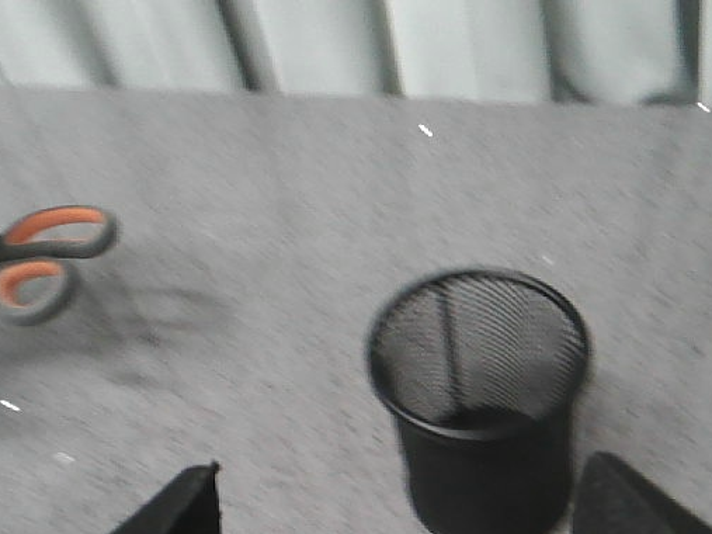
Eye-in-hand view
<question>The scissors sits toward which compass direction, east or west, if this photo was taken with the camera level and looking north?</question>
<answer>west</answer>
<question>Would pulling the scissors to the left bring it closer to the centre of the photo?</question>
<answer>no</answer>
